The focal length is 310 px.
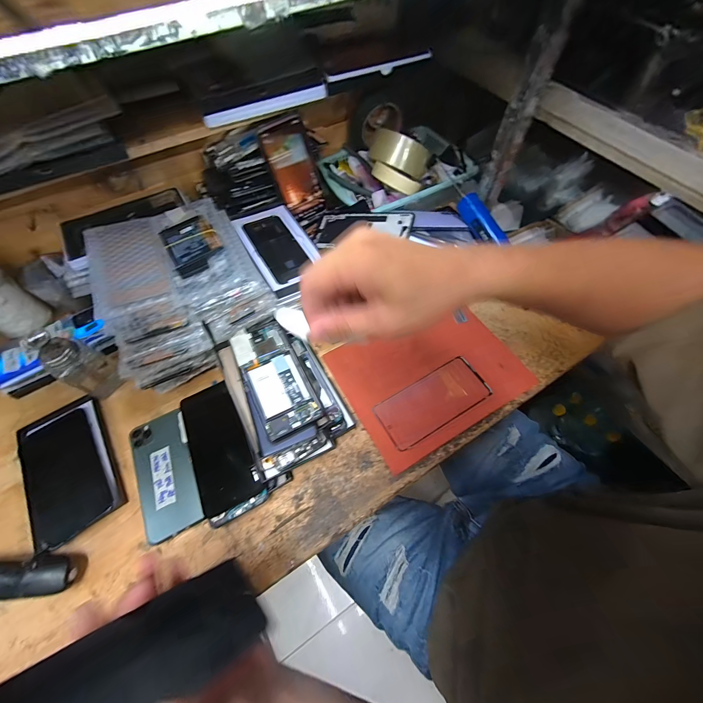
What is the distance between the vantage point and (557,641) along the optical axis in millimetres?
241

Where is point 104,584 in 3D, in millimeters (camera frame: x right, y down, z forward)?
(-276, 260, 342)

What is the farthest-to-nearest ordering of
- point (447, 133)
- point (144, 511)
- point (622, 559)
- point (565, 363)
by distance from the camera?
point (447, 133) > point (565, 363) > point (144, 511) > point (622, 559)

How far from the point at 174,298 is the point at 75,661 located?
40.2 cm

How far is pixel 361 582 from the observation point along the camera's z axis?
48.9 cm

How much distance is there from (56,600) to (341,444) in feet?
1.178

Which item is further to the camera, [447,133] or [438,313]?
[447,133]

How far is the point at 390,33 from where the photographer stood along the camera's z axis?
50.0cm

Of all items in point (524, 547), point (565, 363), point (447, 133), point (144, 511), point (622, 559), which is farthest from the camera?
point (447, 133)

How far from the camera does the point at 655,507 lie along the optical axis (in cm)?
23.0

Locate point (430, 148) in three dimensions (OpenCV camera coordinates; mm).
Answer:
(167, -428, 644)

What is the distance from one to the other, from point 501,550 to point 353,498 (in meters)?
0.188

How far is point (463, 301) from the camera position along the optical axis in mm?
220

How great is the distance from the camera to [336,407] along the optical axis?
1.394 feet

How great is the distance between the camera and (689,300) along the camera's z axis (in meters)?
0.235

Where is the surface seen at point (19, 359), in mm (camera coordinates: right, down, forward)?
(-482, 11, 444)

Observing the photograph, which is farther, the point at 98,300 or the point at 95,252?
the point at 95,252

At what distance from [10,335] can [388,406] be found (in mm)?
594

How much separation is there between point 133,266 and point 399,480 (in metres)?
0.435

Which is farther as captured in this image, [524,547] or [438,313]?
[524,547]

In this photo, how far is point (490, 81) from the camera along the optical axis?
48.7 centimetres

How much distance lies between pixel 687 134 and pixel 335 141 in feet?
1.677

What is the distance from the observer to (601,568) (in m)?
0.247
